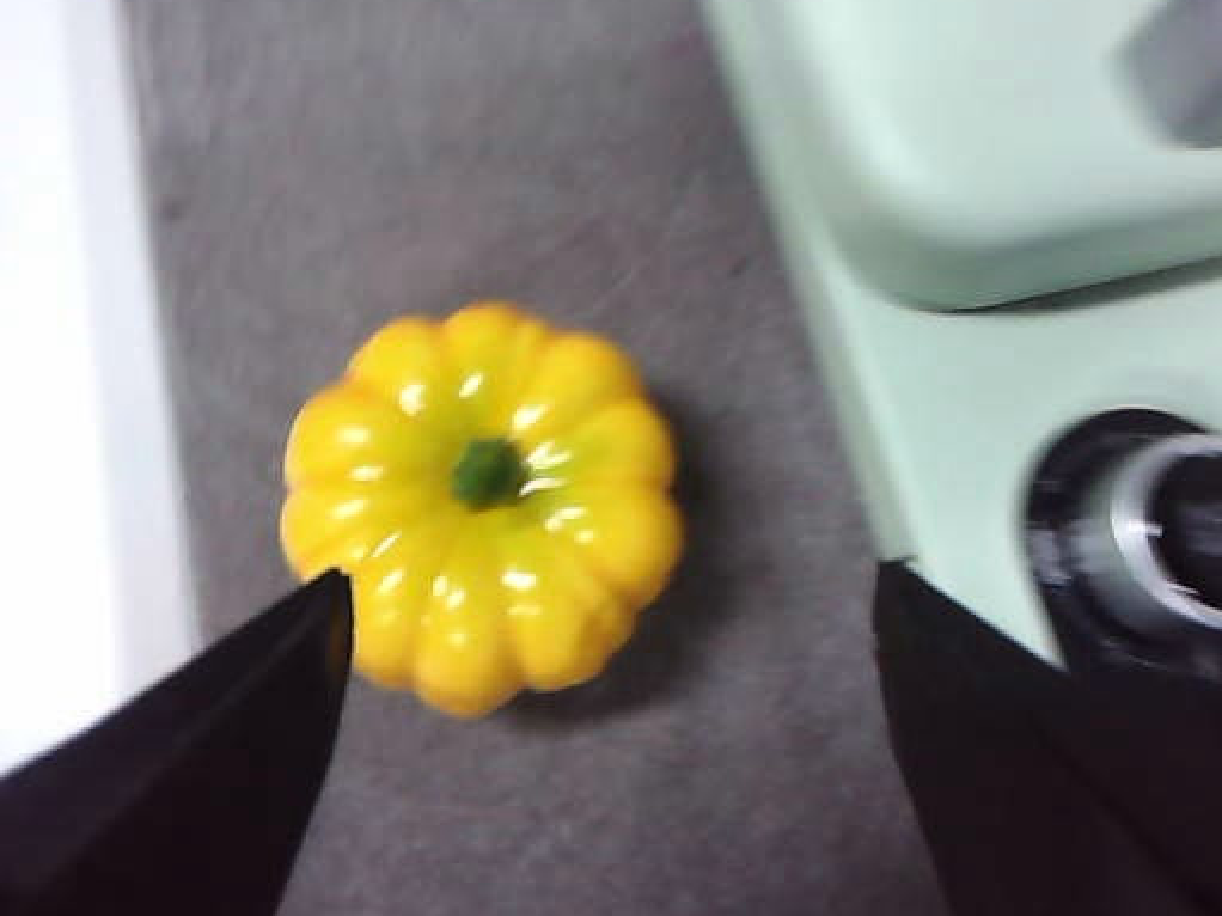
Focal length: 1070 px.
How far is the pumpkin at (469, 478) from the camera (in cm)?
20.9
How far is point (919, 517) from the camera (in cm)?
19.8
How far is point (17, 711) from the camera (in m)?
0.235
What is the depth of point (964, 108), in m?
0.191
